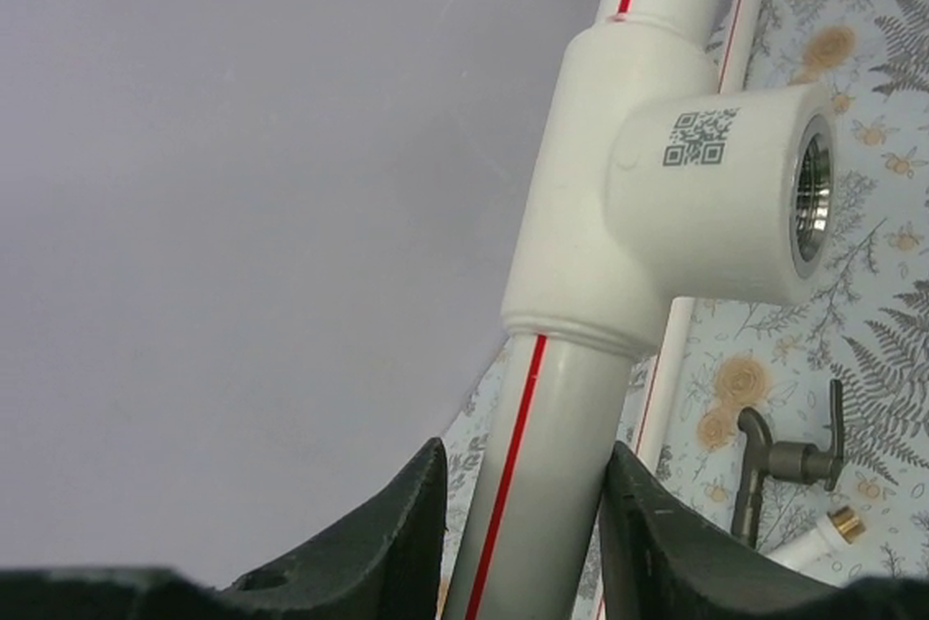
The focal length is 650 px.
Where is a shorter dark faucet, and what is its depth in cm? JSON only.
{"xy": [801, 462], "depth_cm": 43.8}
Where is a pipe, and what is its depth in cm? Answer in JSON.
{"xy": [663, 379], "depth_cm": 55.1}
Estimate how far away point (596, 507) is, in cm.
13.4
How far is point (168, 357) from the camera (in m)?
0.49
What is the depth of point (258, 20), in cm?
41.2
